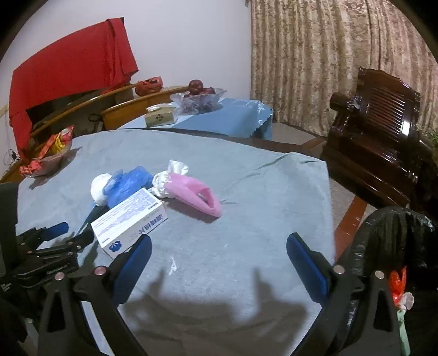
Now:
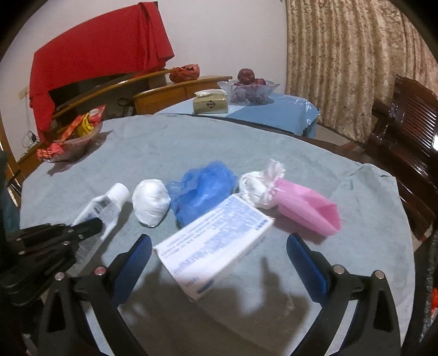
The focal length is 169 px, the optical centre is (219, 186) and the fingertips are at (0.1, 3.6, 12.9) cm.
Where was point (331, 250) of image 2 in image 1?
[219, 228]
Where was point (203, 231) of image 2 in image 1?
[118, 212]
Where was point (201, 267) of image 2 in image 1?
[112, 231]
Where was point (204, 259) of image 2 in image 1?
[114, 227]
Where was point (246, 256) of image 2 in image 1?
[146, 228]
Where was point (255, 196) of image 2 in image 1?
[160, 188]
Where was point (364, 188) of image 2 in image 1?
[280, 175]
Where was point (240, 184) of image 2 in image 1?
[153, 181]
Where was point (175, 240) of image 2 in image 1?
[102, 218]
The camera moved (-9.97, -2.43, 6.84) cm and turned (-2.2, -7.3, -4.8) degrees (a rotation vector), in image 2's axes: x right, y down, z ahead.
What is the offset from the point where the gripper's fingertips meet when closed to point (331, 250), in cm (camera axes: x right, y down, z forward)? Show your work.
Match in image 1: (219, 228)
Lens distortion: too large to triangulate
Depth ≈ 14.6 cm
Right of the camera ≈ 12.3 cm
Down from the camera ≈ 7.1 cm
From the fingertips = (right, down, depth) - fingertips = (12.3, 7.1, 14.6) - (0.1, 3.6, 12.9) = (12.2, 3.5, 1.7) cm
Between the fingers? no
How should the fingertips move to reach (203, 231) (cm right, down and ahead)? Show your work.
Match in image 1: (118, 212)
Lens distortion: too large to triangulate
Depth ≈ 14.7 cm
Right of the camera = (x - centre x) * depth / focal length = (203 - 219) * 14.7 / 169 = -1.4 cm
Down from the camera = (y - centre y) * depth / focal length = (231 - 186) * 14.7 / 169 = 3.9 cm
From the fingertips = (right, down, depth) - fingertips = (-1.4, 3.9, 14.7) - (0.1, 3.6, 12.9) = (-1.5, 0.3, 1.8) cm
Between the fingers? no
